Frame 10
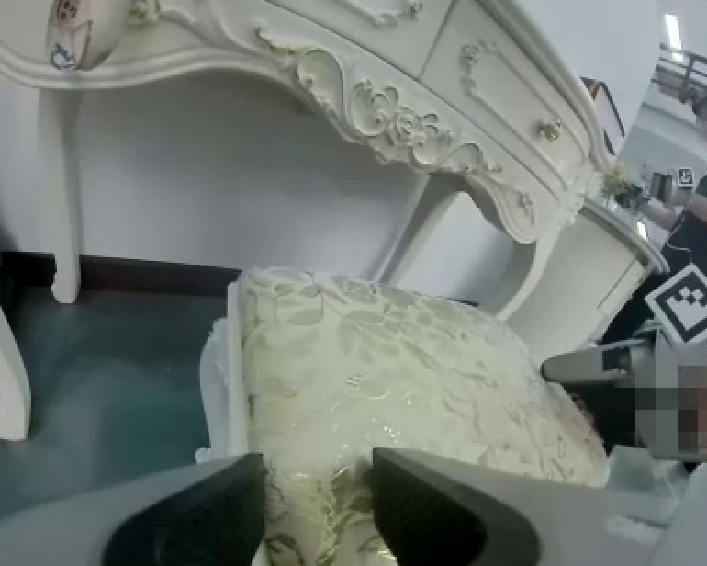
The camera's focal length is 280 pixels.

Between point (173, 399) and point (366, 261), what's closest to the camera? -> point (173, 399)
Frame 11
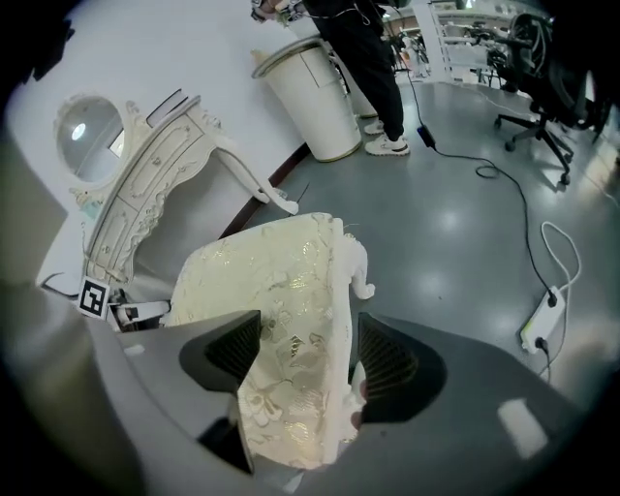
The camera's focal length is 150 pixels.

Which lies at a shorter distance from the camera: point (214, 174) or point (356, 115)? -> point (214, 174)
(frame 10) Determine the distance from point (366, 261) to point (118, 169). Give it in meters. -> 0.760
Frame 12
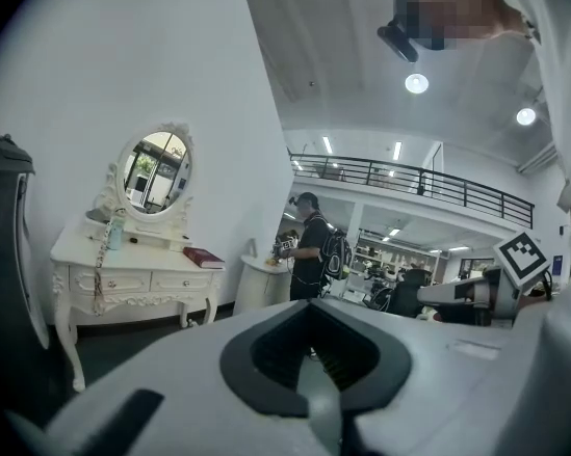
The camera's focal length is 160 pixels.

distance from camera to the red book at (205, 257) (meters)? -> 1.000
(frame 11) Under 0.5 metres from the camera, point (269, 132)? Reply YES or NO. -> NO
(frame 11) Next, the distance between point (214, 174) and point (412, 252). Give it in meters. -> 1.184
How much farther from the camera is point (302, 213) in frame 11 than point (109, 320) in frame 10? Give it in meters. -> 0.303
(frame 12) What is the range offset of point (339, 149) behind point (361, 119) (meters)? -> 1.296
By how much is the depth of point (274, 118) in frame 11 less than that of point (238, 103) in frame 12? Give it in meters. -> 0.278
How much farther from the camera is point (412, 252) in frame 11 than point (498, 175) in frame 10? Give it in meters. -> 0.083
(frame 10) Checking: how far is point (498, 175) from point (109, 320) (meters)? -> 0.846
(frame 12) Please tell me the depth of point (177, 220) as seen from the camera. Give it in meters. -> 1.088
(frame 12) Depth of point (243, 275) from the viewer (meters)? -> 1.595
